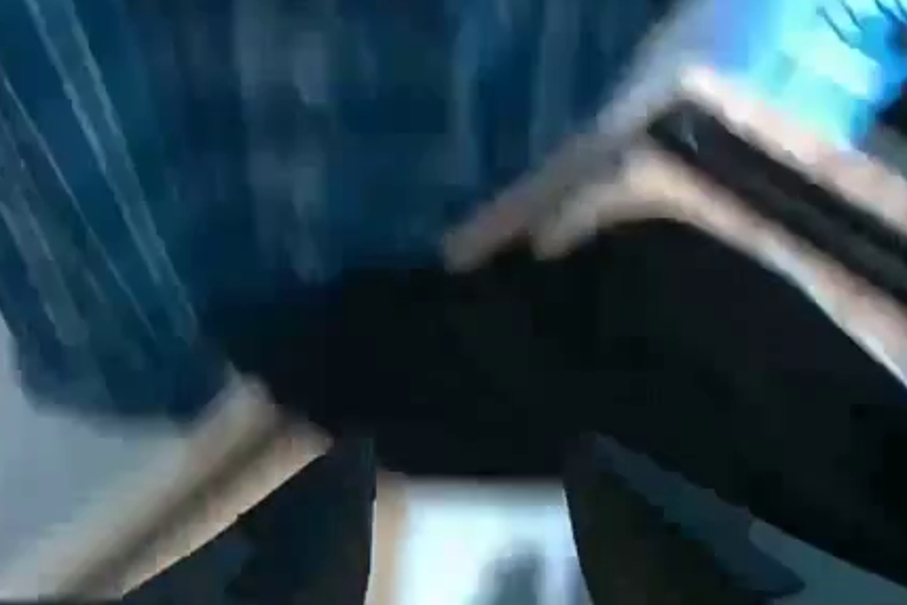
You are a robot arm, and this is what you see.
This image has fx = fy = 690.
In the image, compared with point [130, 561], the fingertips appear higher.
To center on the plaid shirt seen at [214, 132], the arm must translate left.
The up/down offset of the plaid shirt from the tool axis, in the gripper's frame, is 4.1 cm up.
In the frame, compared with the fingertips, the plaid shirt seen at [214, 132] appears higher.
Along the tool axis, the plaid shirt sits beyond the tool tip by 26.8 cm.
